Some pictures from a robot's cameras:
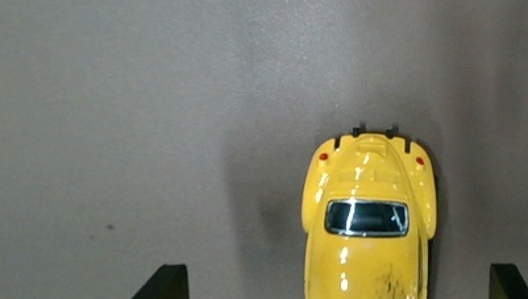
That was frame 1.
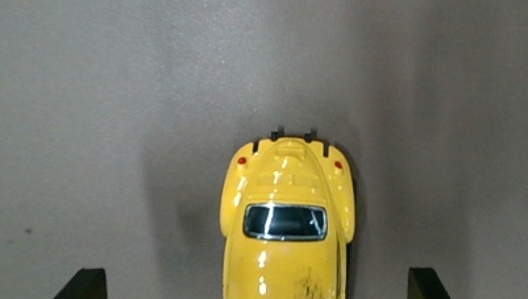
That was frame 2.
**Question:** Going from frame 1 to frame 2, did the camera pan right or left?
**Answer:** right

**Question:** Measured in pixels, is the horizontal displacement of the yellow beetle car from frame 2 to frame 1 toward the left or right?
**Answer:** right

